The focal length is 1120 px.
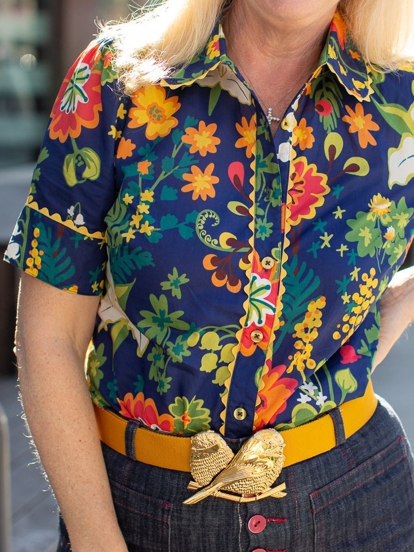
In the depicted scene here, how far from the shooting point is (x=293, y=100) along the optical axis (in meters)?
1.68

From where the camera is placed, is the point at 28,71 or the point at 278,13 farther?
the point at 28,71

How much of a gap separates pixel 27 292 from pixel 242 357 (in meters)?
0.33

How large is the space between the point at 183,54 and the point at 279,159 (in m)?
0.22

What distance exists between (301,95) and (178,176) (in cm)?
23

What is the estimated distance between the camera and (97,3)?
10.6m

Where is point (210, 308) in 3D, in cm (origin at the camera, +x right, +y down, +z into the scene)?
(1, 5, 162)

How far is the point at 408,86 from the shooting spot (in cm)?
177

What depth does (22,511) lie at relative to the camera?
337 centimetres

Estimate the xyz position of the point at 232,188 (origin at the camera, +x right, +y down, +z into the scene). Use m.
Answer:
(0.04, -0.13, 1.63)

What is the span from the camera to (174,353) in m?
1.62

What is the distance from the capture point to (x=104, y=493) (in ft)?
5.43

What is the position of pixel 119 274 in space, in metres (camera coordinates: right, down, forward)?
(-0.13, 0.00, 1.65)

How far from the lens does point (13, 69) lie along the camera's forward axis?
371 inches

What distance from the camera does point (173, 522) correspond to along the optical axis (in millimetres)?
1657

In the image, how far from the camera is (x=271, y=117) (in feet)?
5.57

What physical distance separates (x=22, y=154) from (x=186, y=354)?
837cm

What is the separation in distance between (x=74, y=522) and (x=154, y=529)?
0.39 ft

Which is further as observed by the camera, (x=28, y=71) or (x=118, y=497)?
(x=28, y=71)

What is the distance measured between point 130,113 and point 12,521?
5.72ft

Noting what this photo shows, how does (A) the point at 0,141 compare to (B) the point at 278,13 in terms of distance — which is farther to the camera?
(A) the point at 0,141
